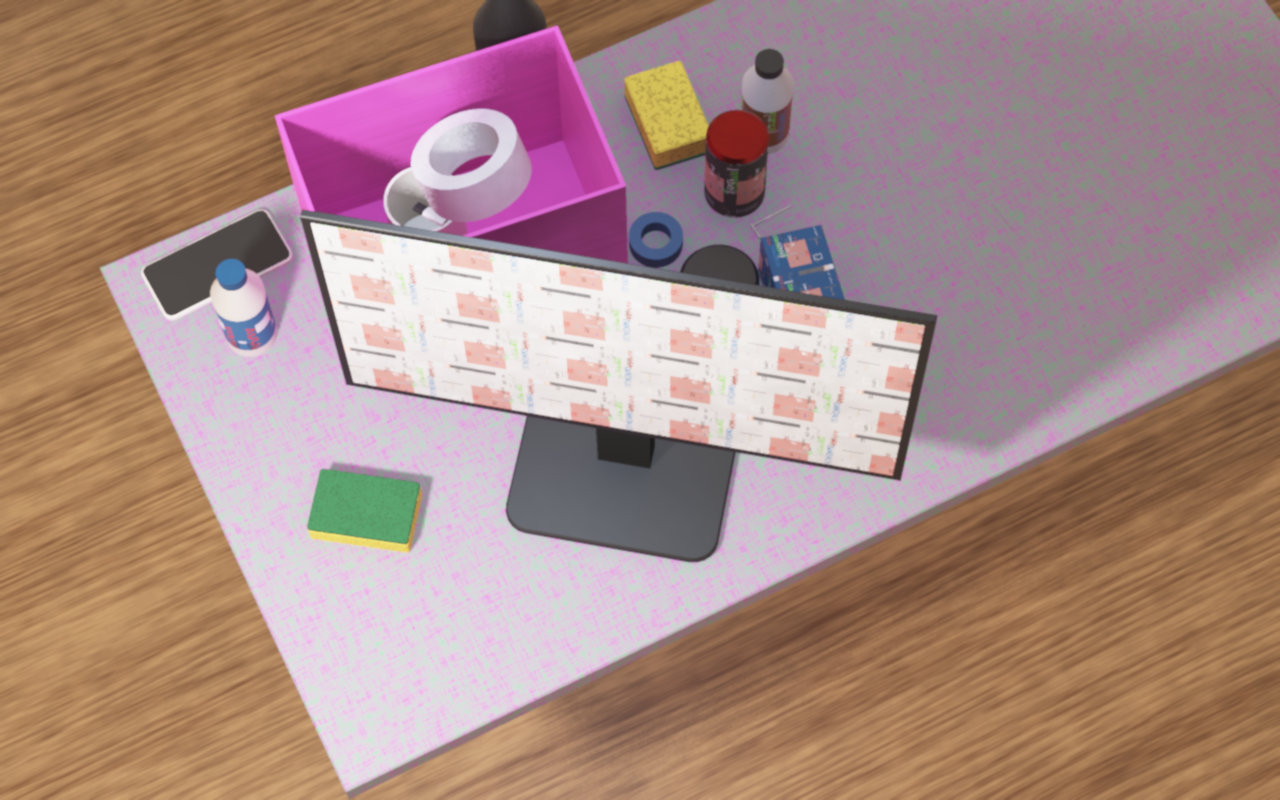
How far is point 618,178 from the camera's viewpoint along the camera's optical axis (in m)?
2.426

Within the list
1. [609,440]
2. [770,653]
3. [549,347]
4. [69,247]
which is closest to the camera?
[549,347]

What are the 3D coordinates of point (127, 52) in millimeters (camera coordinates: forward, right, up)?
(3703, -771, 523)

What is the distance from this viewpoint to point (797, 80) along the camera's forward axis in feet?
8.955

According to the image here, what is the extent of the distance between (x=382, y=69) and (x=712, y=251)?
122.8cm

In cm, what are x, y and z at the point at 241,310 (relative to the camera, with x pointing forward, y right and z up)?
(250.2, -40.5, 9.1)

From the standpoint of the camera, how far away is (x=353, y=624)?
246.6 cm

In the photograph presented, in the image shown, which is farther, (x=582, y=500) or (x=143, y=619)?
(x=143, y=619)

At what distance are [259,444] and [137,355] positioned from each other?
3.277 feet

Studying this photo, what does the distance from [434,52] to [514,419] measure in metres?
1.274

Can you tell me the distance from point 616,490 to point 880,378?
0.404 meters

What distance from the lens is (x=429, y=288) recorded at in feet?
7.283

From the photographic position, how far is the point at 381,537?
247.4 centimetres

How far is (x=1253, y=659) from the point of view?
3.286 m

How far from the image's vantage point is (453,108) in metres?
2.559

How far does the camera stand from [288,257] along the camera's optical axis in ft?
8.637

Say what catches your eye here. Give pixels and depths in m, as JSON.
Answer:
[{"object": "bottle", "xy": [769, 95], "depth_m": 2.591}, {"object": "sponge", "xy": [364, 510], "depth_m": 2.486}]

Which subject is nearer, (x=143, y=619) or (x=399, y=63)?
(x=143, y=619)
